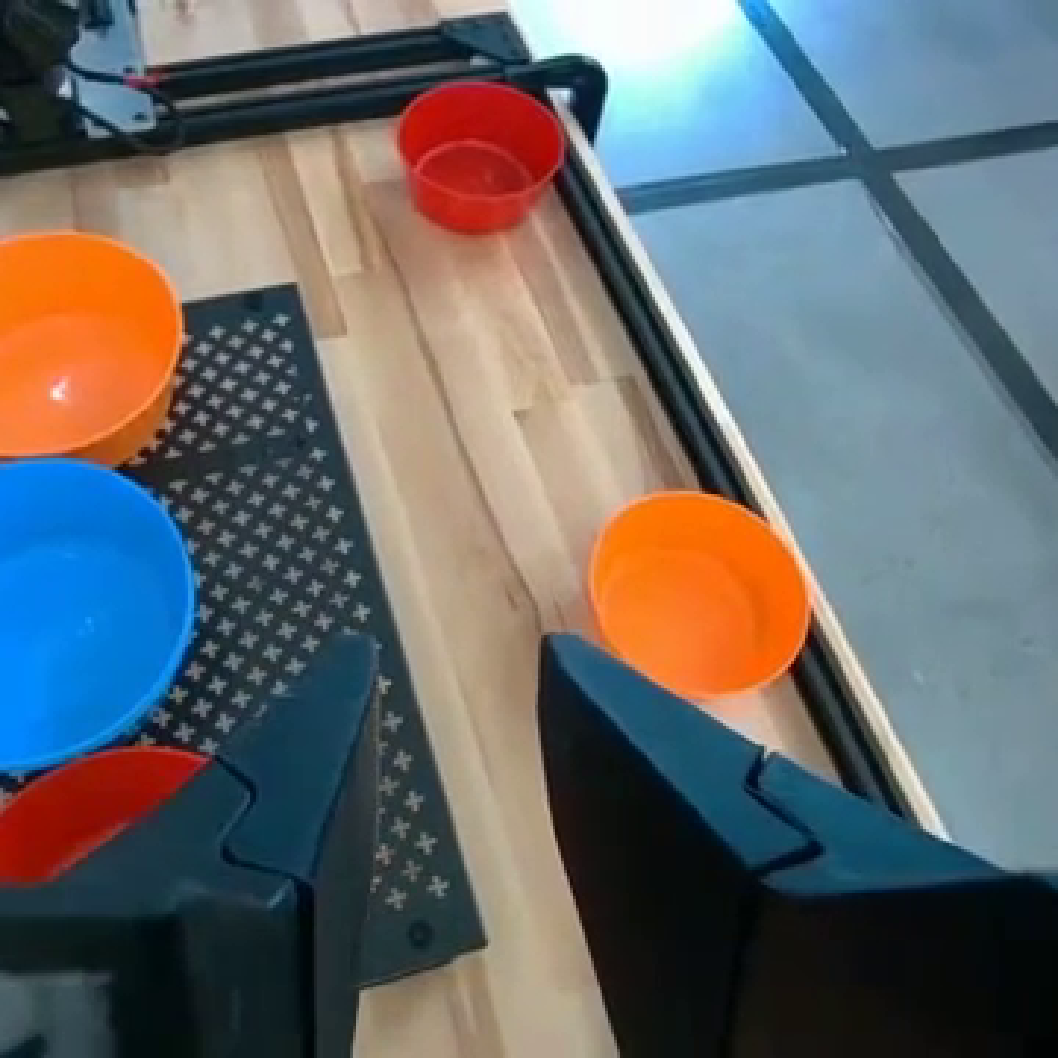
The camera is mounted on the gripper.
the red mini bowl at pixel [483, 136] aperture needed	4.6in
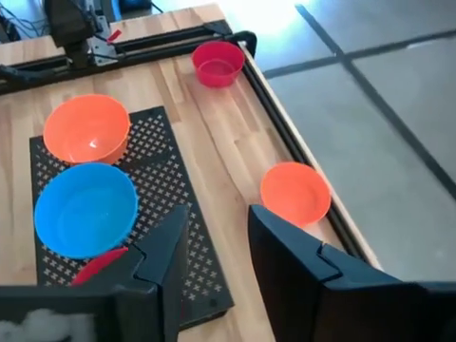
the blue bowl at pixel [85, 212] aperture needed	4.7in
